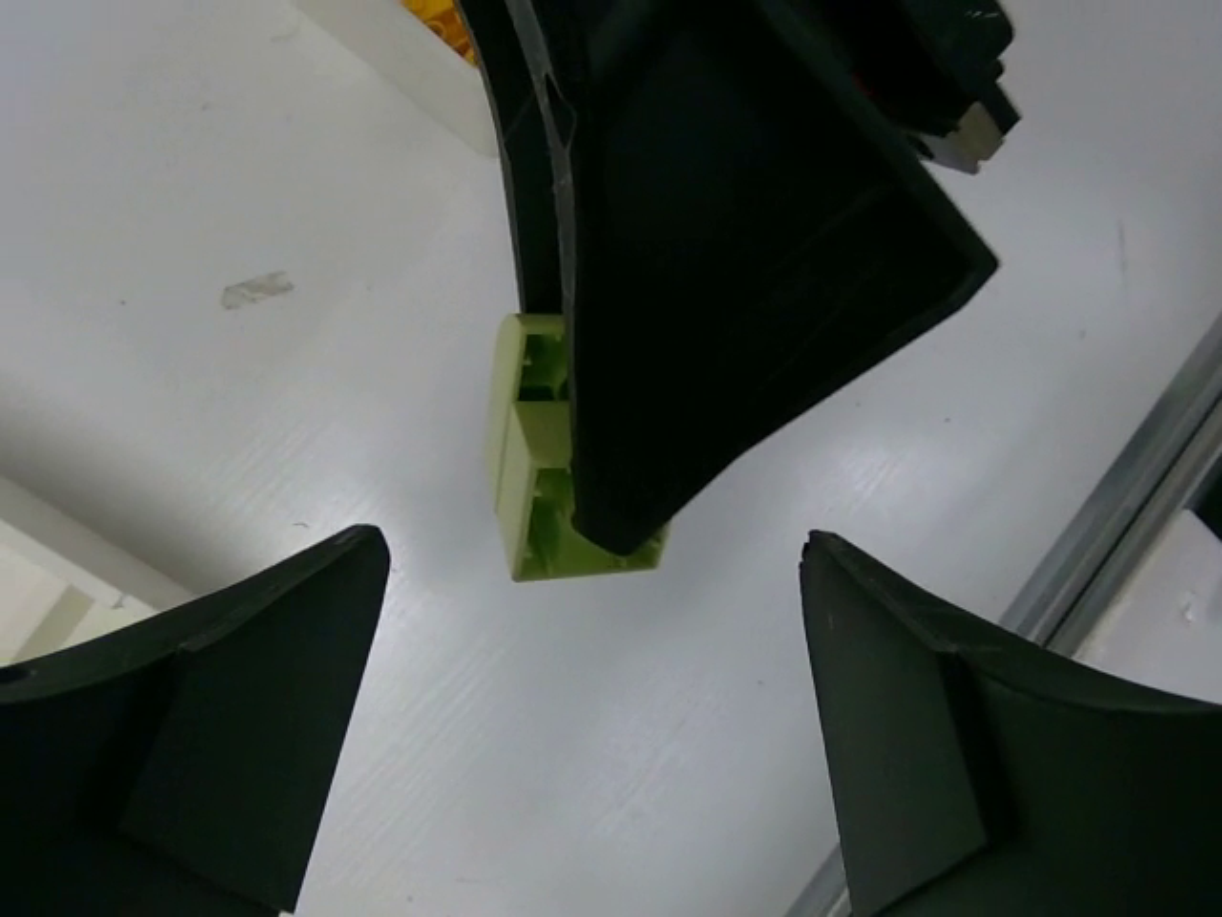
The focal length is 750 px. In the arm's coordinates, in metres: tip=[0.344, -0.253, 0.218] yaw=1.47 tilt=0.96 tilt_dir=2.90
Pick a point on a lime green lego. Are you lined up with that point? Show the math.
Lime green lego: pixel (527, 419)
Spot straight below the gripper: (580, 549)
Error right in the image ~ -0.012 m
Error up in the image ~ 0.025 m
Image right, in the arm's axes = (cos(yaw), sin(yaw)) = (cos(1.47), sin(1.47)) = (0.101, 0.995)
Image up, in the arm's axes = (-sin(yaw), cos(yaw)) = (-0.995, 0.101)
Move = error right * image right + error up * image up = -0.012 * (0.101, 0.995) + 0.025 * (-0.995, 0.101) = (-0.026, -0.009) m
Target = tip + move = (0.344, -0.253) + (-0.026, -0.009) = (0.318, -0.262) m
Length of the move = sqrt((-0.026)**2 + (-0.009)**2) = 0.028 m
Lined up (within 0.02 m)? 0.028 >= 0.02, so no
